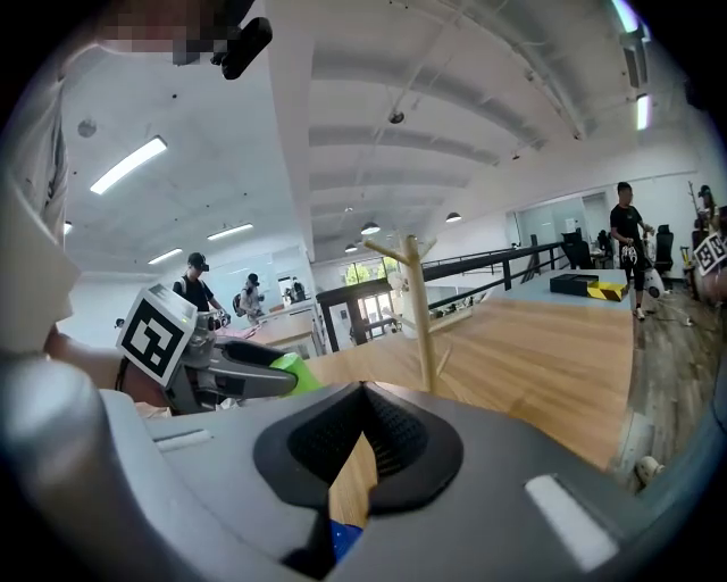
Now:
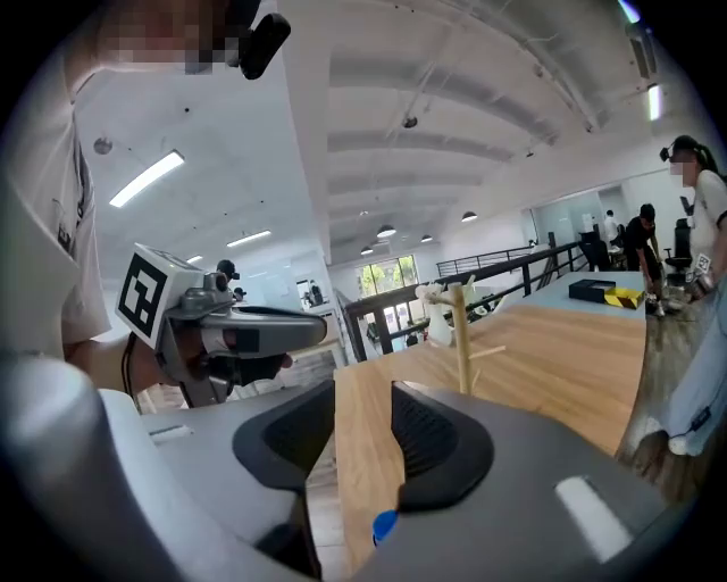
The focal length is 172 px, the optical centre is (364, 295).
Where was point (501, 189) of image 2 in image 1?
[486, 191]
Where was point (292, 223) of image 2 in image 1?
[275, 218]
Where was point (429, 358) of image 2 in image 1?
[402, 350]
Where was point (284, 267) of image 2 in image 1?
[266, 264]
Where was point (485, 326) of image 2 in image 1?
[463, 319]
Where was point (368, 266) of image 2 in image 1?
[353, 265]
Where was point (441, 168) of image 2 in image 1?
[427, 168]
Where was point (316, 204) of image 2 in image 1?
[297, 196]
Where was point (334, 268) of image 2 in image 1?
[318, 266]
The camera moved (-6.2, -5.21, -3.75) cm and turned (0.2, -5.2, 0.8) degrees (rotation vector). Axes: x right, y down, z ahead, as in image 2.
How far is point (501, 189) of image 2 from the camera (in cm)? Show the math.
Same point in image 1: (486, 191)
Lens distortion: too large to triangulate
Depth ≈ 431.6 cm
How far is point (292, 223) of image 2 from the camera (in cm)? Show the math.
Same point in image 1: (275, 218)
Lens distortion: too large to triangulate
Depth ≈ 485.1 cm
